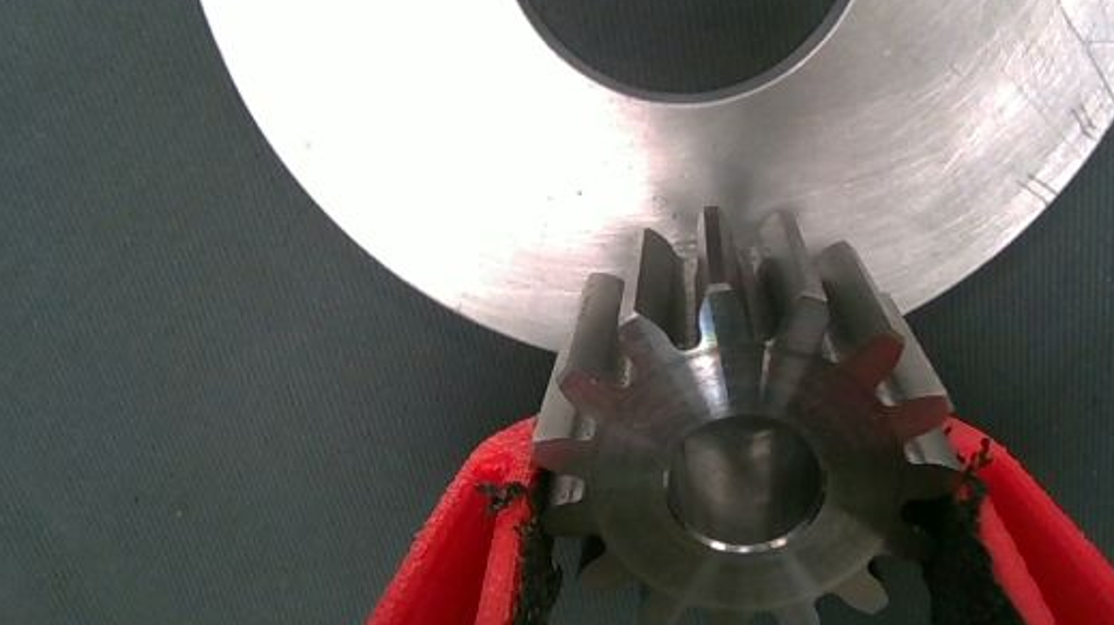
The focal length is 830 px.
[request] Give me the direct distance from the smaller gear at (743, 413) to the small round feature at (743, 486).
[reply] 1 cm
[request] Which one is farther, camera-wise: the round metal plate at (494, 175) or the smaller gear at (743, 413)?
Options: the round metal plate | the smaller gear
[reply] the round metal plate
